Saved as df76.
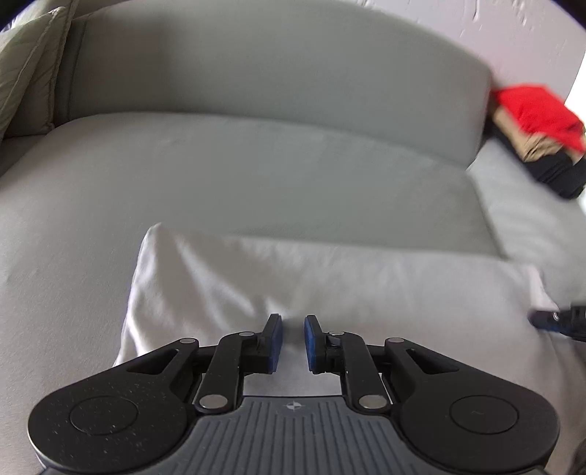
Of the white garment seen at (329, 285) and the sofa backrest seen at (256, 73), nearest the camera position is the white garment.
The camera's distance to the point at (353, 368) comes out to 7.8 cm.
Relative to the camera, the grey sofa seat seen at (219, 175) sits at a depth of 27.3 cm.
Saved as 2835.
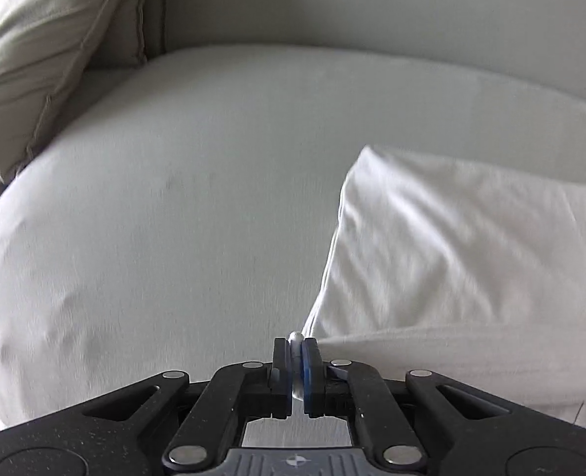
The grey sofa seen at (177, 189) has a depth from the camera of 37.4 cm.
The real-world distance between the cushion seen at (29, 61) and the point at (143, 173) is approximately 35.6 cm.
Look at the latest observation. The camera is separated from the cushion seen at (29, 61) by 44.8 cm.
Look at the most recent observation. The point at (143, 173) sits 40.2 cm from the camera.
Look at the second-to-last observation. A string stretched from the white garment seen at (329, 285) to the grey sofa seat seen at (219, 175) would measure 16.8 cm.
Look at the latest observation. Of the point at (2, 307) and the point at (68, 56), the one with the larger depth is the point at (68, 56).
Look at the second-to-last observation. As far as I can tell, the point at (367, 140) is 39.8 cm from the camera.
